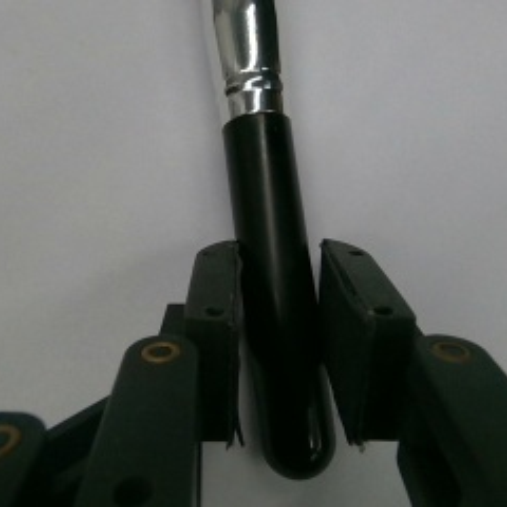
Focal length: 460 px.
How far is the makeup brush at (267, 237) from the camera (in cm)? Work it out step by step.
True size ~ 1.3 cm
Edge pixels: (240, 241), (305, 233)
Apparent size = sqrt((305 - 240)**2 + (241 - 233)**2) = 65 px
Depth = focal length * true size / apparent size = 460 * 1.3 / 65 = 9.2 cm
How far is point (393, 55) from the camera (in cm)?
12.6
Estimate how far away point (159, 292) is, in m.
0.113
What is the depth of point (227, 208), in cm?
11.7
